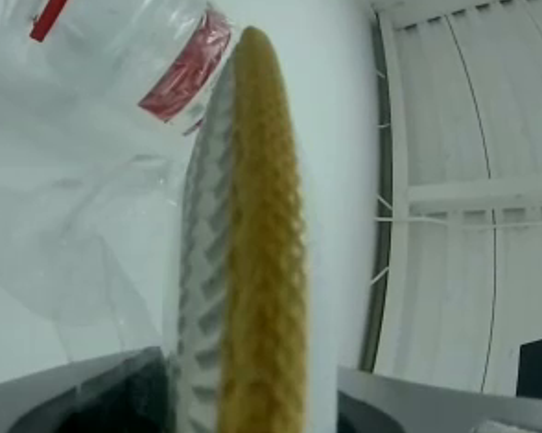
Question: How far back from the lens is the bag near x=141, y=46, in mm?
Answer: 300 mm

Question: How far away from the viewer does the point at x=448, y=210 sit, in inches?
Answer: 67.9 in

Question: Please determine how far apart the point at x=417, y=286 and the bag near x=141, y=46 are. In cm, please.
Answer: 182.8 cm

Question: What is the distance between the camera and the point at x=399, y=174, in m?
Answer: 1.860 m

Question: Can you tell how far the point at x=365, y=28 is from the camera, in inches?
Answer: 90.5 in

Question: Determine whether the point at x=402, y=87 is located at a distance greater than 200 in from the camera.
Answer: no

